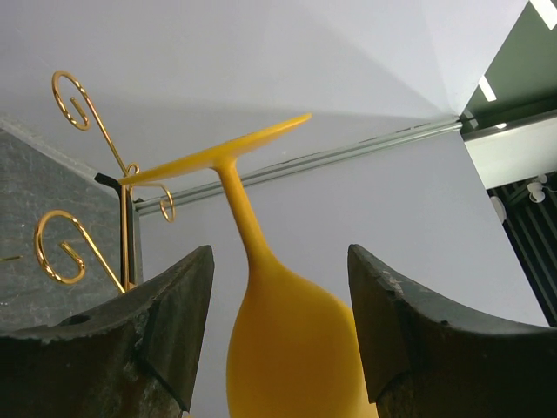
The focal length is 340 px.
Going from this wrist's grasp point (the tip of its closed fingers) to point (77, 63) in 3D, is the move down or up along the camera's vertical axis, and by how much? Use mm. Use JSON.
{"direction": "up", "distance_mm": 233}

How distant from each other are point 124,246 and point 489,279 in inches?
32.31

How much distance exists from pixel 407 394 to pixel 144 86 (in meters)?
0.608

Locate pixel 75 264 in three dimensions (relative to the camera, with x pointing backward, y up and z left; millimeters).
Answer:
(-651, -108, 404)

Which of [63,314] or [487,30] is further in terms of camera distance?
[487,30]

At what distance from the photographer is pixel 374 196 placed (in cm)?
92.2

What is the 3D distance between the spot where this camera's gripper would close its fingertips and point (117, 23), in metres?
0.466

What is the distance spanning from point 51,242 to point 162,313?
65.3cm

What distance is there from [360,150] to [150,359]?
931 millimetres

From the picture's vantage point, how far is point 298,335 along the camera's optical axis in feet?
0.372

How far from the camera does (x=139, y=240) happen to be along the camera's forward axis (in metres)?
0.922

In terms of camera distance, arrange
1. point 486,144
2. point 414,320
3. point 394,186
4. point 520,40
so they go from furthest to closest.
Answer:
point 486,144 > point 520,40 > point 394,186 > point 414,320

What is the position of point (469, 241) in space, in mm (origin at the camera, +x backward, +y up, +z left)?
(-849, -83, -467)

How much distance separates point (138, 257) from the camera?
2.940 feet

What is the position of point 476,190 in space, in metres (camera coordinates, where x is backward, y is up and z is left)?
(-0.889, 0.048, -0.508)

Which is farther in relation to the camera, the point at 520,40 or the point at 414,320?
the point at 520,40

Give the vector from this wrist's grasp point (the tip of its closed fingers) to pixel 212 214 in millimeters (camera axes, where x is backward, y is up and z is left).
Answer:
(-823, 2, 201)

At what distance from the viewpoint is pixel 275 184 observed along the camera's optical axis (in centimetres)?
97.4

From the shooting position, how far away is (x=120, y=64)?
51.6 cm

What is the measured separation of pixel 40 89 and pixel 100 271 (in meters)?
0.377

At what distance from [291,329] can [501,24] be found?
0.775 metres

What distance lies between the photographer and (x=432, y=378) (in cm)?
6.5

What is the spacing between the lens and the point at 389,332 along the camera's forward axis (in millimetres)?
90

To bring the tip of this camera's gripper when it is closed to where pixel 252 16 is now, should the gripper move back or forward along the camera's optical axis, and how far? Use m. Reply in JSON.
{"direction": "forward", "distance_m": 0.347}

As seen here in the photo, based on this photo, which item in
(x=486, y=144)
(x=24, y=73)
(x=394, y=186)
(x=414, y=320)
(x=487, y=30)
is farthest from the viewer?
(x=486, y=144)

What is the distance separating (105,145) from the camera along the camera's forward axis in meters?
0.690
